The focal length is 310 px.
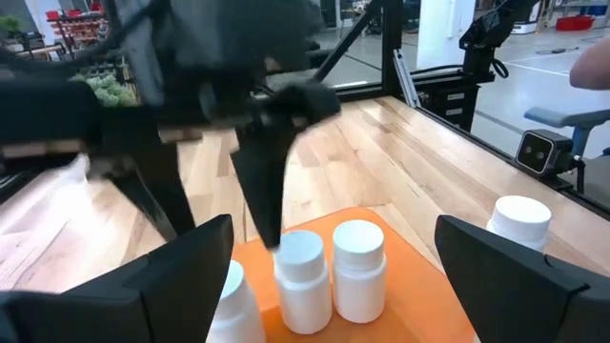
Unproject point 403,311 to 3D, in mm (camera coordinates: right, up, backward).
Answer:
(77, -109, -246)

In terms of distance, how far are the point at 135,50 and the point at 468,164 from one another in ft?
1.41

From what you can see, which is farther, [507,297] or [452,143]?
[452,143]

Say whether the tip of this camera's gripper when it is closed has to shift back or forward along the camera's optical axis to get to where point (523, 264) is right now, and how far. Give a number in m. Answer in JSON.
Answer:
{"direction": "back", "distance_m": 0.041}

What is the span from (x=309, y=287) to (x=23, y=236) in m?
0.39

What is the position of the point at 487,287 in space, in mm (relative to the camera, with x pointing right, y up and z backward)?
(47, -29, -80)

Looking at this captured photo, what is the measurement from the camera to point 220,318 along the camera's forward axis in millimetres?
193

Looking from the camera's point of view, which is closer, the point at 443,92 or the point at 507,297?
the point at 507,297

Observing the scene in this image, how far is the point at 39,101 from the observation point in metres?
0.11

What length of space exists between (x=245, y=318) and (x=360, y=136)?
41.3 cm

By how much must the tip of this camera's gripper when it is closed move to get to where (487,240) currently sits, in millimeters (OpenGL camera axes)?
(38, 1, 27)

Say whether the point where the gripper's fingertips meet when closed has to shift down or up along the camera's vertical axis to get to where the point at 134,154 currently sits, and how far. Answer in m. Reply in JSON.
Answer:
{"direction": "up", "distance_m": 0.028}

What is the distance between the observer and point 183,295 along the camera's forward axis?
73mm

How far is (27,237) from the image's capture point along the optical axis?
0.38m

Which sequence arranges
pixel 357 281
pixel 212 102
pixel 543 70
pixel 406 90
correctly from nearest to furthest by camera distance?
pixel 212 102 < pixel 357 281 < pixel 406 90 < pixel 543 70

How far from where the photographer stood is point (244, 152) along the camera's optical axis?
0.19 meters

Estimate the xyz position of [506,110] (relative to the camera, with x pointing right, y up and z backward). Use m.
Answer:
(1.480, 0.476, -2.277)

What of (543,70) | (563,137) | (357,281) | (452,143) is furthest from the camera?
(543,70)

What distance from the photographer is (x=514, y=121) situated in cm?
211.1

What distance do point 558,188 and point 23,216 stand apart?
68.8 cm

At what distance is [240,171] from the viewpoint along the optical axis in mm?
195

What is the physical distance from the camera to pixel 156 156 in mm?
140

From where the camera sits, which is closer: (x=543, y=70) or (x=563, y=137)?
(x=563, y=137)

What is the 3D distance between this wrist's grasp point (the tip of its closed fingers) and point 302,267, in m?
0.11

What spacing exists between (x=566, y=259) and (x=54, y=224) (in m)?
0.57

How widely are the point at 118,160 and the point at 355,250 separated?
5.89 inches

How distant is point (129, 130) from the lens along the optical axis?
128mm
